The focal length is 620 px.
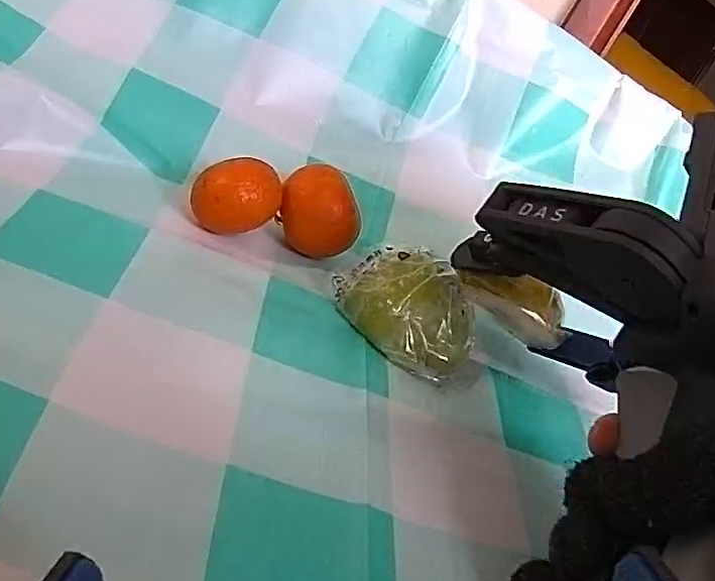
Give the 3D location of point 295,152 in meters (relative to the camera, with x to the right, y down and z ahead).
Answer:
(-0.035, -0.080, 0.354)

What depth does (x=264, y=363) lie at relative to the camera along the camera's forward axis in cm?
22.6

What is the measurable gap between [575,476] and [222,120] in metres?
0.263

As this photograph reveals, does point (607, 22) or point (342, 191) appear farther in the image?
point (607, 22)

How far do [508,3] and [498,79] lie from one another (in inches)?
2.17

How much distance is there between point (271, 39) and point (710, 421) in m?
0.313

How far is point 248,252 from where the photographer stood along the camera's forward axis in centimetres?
28.5

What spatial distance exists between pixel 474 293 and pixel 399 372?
0.054 m

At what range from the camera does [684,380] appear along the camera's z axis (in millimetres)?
178

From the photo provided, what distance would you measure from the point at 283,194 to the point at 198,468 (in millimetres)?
157

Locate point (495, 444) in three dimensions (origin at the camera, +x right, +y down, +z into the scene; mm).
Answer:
(58, 63, 250)

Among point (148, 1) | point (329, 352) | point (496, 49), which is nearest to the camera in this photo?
point (329, 352)

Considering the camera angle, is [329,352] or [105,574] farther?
[329,352]

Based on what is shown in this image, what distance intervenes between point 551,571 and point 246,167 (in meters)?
0.211

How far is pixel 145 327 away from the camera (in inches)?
8.35

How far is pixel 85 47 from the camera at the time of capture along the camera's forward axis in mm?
307

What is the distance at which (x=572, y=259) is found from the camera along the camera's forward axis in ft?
0.677

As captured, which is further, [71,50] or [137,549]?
[71,50]

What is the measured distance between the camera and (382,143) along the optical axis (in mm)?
379

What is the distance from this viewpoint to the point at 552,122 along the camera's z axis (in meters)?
0.398

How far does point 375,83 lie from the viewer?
14.74 inches

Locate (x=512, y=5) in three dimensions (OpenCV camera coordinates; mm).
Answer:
(102, -194, 378)

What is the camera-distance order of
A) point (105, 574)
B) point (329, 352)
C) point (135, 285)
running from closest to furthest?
1. point (105, 574)
2. point (135, 285)
3. point (329, 352)
